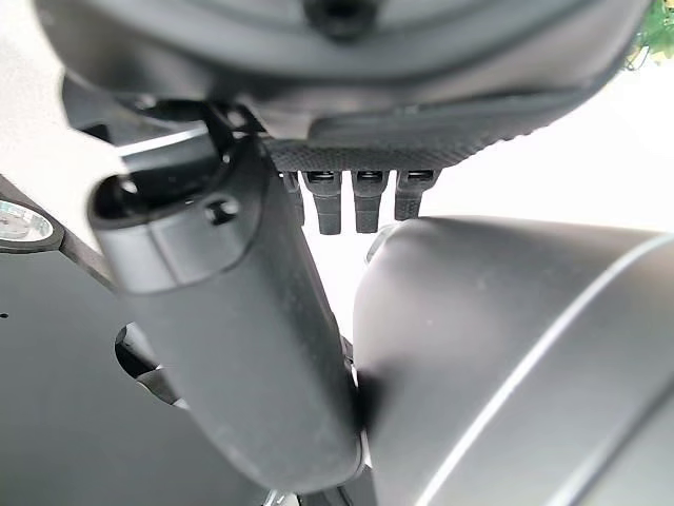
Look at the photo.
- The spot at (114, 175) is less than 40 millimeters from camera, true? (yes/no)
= no
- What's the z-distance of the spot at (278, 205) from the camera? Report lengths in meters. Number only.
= 0.06
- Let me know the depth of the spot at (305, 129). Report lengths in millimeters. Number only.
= 61
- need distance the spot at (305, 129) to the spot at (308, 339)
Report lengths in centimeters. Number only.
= 4
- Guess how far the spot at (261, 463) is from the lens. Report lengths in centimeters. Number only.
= 7
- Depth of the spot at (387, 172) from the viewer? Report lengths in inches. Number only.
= 5
